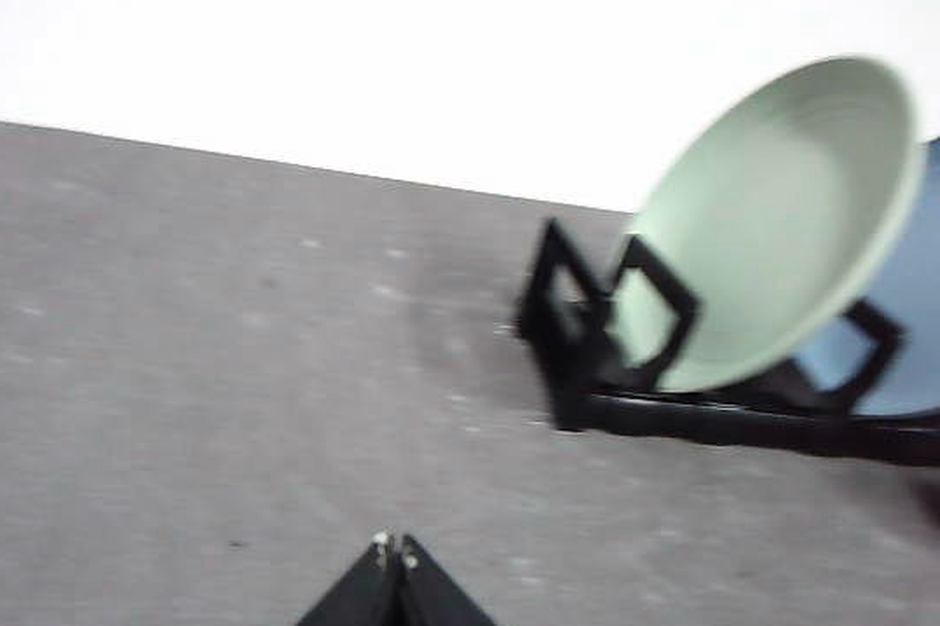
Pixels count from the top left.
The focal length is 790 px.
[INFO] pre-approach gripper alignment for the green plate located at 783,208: 21.3 centimeters right, then 1.9 centimeters up
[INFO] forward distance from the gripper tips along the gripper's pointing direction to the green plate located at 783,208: 33.1 centimeters
